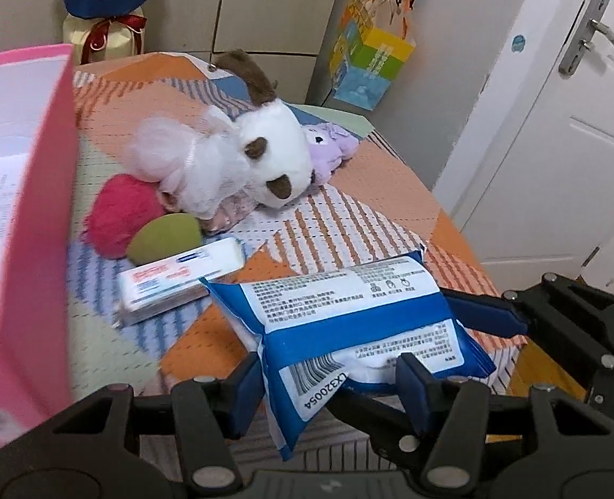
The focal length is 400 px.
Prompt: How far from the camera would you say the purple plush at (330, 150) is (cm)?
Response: 36.9 centimetres

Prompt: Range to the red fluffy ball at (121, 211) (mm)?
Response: 249 millimetres

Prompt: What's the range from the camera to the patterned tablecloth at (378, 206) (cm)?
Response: 38.8 centimetres

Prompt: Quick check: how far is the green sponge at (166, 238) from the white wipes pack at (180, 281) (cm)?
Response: 4.2 centimetres

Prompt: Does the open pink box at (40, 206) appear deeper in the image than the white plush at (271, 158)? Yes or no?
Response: no

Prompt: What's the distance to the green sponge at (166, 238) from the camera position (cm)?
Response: 24.7 centimetres

